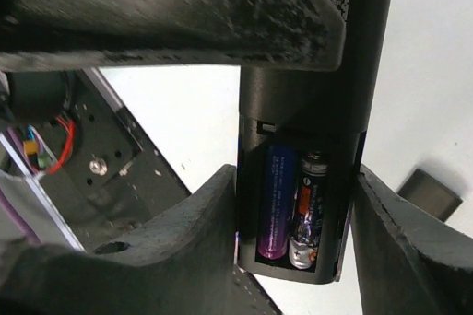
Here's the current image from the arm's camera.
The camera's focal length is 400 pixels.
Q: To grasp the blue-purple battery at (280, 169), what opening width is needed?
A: 1.0 cm
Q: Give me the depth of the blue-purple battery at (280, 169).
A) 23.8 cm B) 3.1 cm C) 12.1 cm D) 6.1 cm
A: C) 12.1 cm
